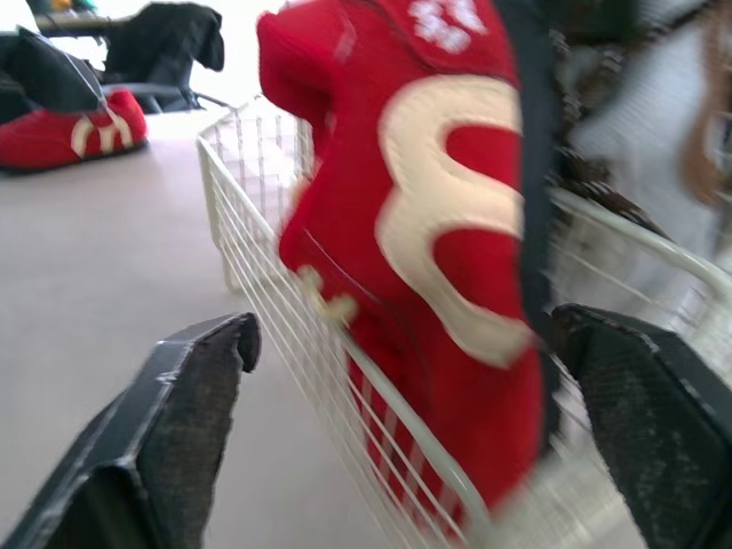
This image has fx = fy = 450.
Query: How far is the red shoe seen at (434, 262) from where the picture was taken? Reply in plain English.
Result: The distance from the camera to the red shoe seen at (434, 262) is 10.8 cm.
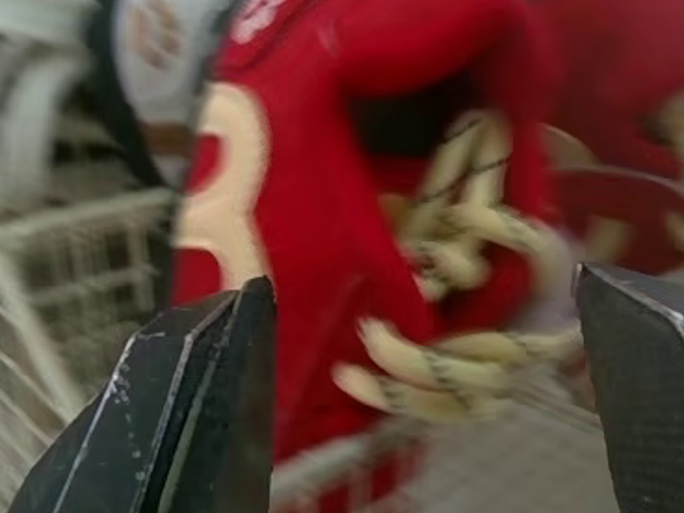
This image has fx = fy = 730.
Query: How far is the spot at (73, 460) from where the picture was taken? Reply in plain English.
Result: The distance from the camera to the spot at (73, 460) is 6.3 cm.
